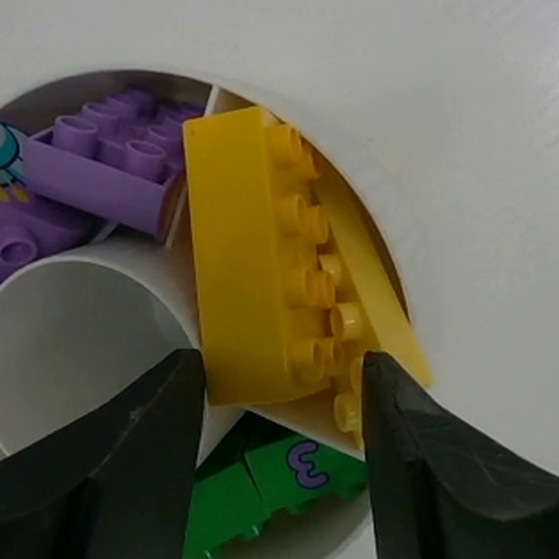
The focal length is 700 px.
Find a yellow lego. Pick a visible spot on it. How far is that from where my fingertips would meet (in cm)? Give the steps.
Where the fingertips would meet: pixel (279, 362), depth: about 14.9 cm
Yellow lego: pixel (264, 292), depth: about 14.4 cm
Ahead = object depth - fingertip depth = 14.4 - 14.9 = -0.5 cm
Right of the fingertips: about -0.3 cm
Down from the fingertips: about -1.5 cm
Total distance = sqrt(ahead^2 + right^2 + down^2) = sqrt((-0.5)^2 + (-0.3)^2 + (-1.5)^2) = 1.6 cm
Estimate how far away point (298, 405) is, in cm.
16.3
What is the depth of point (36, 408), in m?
0.175
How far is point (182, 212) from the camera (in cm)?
15.7
